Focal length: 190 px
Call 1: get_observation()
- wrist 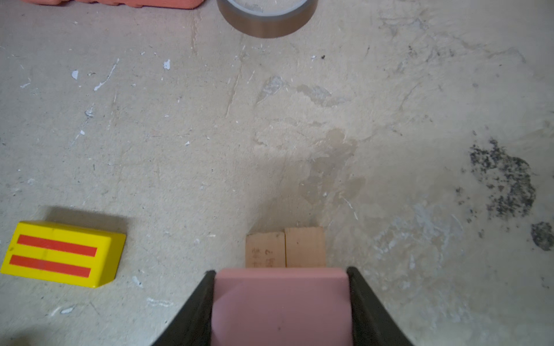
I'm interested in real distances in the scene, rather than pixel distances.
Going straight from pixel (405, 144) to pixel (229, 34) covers 0.167 metres.
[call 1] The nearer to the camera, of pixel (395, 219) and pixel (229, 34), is pixel (395, 219).
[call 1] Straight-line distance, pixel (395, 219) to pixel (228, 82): 0.159 metres.
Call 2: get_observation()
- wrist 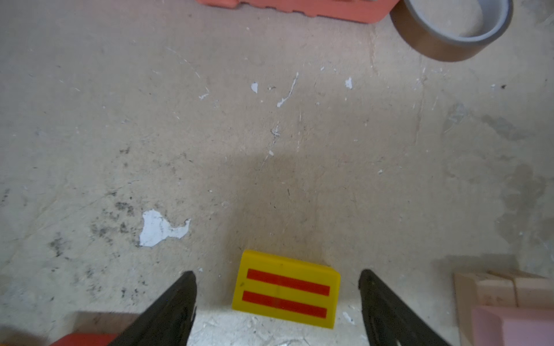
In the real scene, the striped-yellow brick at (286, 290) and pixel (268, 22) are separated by 0.178 metres, point to point.
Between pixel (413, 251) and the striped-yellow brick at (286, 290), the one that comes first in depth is the striped-yellow brick at (286, 290).
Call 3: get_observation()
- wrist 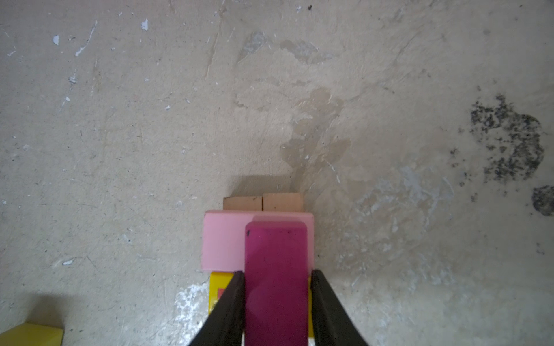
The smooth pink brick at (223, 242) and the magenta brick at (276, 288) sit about 0.037 metres from each other.
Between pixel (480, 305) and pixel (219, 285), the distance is 0.164 metres.
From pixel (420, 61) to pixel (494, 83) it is 0.053 metres.
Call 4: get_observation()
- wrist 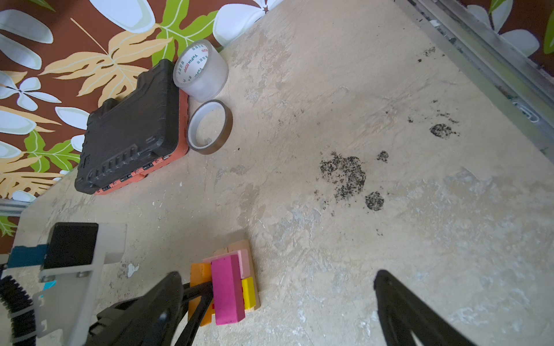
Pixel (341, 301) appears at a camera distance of 0.200 metres.
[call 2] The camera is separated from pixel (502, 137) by 0.150 metres.
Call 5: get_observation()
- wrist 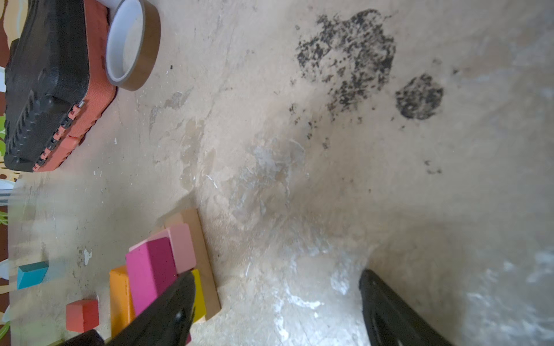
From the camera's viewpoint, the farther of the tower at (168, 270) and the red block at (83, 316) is the red block.
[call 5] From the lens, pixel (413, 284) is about 0.089 metres away.
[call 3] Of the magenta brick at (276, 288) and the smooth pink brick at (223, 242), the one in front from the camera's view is the magenta brick.
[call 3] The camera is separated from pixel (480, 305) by 0.124 metres.
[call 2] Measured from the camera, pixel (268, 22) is 0.153 metres away.
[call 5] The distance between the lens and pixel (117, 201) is 0.235 metres.
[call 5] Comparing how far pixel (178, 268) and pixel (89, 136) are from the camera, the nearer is pixel (178, 268).
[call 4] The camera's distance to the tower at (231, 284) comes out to 0.208 metres.
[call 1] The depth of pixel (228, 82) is 0.157 metres.
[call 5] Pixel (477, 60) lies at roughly 0.081 metres from the camera.
